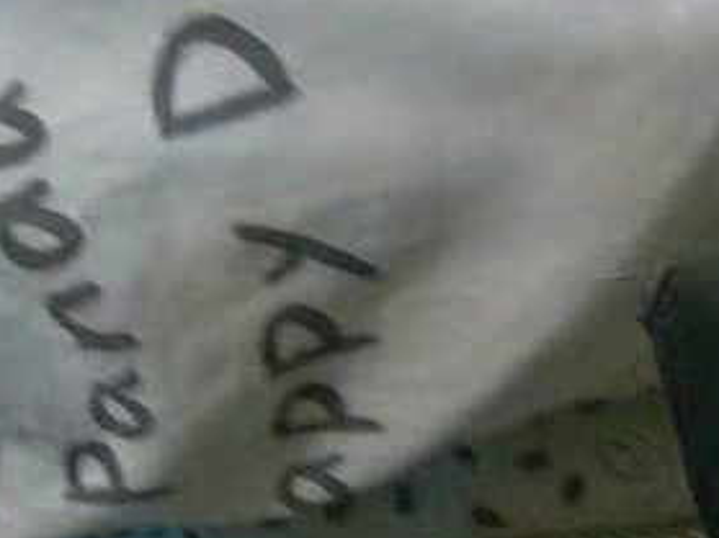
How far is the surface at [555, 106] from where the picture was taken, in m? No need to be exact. ~0.17 m.
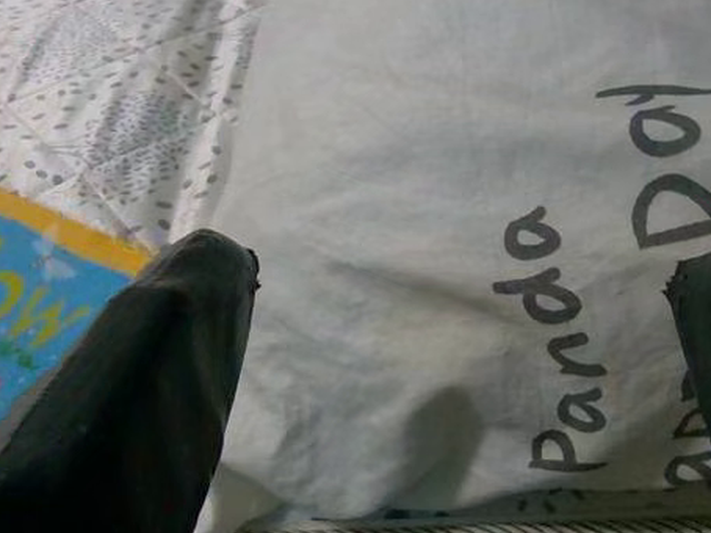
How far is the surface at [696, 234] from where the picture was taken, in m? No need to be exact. ~0.16 m.
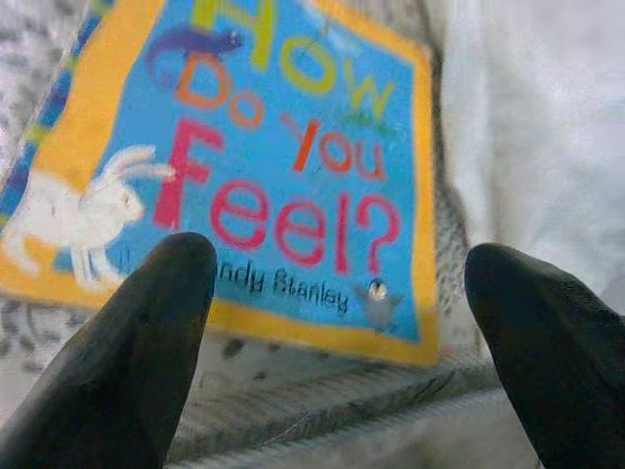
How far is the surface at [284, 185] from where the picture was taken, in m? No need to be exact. ~0.16 m.
